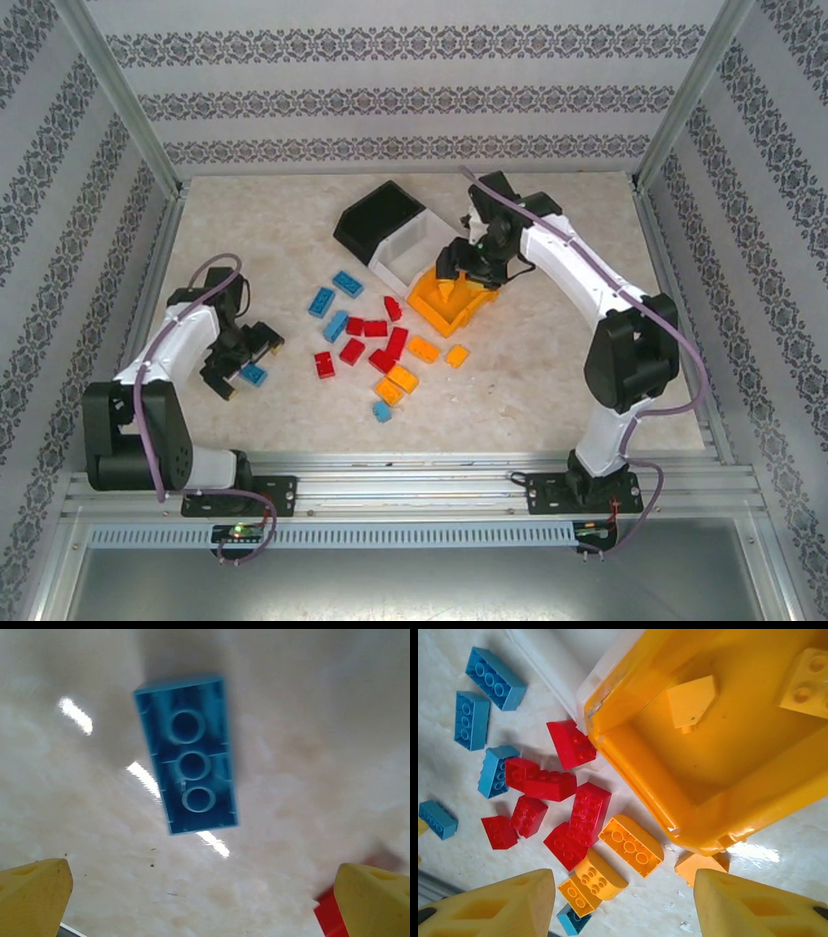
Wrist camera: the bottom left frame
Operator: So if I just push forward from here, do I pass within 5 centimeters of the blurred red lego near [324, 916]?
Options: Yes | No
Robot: No
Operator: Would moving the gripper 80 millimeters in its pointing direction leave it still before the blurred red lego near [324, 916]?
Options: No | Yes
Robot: No
